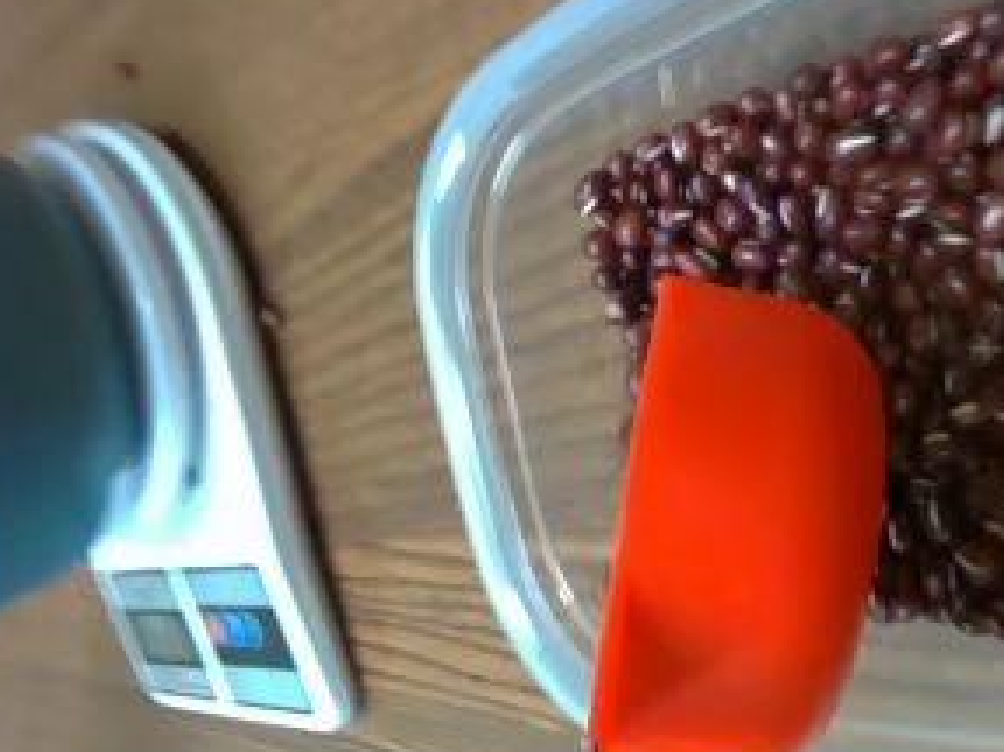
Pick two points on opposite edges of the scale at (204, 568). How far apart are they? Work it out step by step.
Real span ≈ 21.5 cm
Edges: (90, 122), (247, 718)
Apparent span = √((247 − 90)² + (718 − 122)²) = 616 px
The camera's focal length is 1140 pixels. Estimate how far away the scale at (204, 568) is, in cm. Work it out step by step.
Depth = focal length × real span / apparent span = 1140 × 21.5 / 616 = 39.8 cm
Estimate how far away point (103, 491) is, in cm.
35.6
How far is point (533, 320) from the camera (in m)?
0.20
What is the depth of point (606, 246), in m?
0.20
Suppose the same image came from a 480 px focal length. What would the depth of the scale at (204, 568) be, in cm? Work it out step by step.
Depth = focal length × real span / apparent span = 480 × 21.5 / 616 = 16.8 cm
